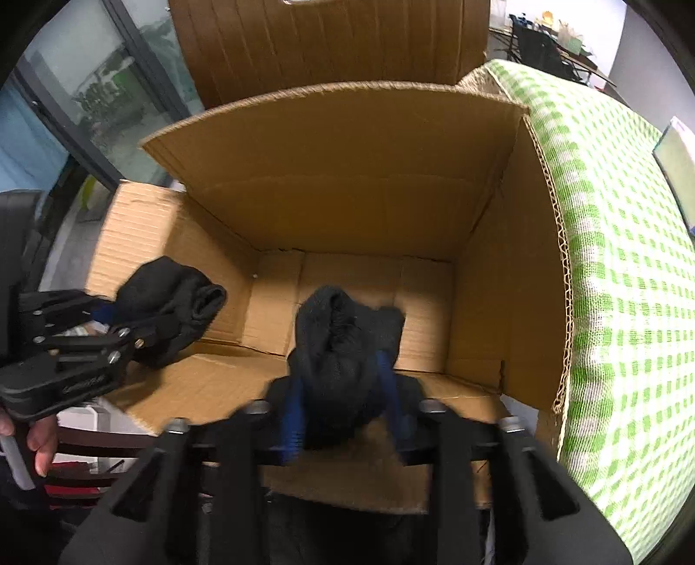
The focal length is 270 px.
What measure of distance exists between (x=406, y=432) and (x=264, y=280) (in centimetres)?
36.6

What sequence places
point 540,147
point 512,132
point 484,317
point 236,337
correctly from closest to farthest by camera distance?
point 540,147 → point 512,132 → point 484,317 → point 236,337

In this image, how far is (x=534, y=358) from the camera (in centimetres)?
10.3

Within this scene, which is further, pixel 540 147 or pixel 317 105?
pixel 317 105

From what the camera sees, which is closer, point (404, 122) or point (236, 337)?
point (404, 122)

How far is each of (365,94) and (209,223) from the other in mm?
244

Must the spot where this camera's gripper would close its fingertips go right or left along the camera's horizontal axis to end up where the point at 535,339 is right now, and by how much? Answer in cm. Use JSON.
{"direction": "right", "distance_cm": 9.2}

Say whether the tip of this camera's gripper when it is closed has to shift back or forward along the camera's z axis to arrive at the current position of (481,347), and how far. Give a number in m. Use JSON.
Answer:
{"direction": "forward", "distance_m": 0.068}

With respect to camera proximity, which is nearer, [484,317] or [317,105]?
[317,105]

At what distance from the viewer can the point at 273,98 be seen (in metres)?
0.136

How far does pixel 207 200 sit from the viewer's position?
26.0 cm

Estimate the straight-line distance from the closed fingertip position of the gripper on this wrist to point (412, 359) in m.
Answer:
0.231

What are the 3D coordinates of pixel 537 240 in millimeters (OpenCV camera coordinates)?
(98, -24, 111)

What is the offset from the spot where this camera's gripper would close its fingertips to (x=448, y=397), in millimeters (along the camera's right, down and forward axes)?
(65, 35, 24)

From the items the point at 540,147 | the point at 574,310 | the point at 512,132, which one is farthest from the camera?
the point at 512,132

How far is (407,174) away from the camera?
19.3cm

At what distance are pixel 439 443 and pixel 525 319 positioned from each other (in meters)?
0.098

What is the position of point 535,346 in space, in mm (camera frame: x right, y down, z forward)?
(92, 29, 105)

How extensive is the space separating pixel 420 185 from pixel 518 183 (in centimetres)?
8.6

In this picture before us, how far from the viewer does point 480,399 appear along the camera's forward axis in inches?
5.67

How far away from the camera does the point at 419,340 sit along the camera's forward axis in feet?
1.116

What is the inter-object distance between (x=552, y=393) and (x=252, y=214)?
1.027 ft

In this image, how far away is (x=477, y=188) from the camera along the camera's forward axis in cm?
18.8

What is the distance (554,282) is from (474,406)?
88 mm

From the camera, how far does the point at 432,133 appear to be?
14.7 cm

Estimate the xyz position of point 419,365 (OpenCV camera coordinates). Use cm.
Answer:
(9.6, 10.2, 33.3)

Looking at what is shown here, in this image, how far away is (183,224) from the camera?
24.8 centimetres
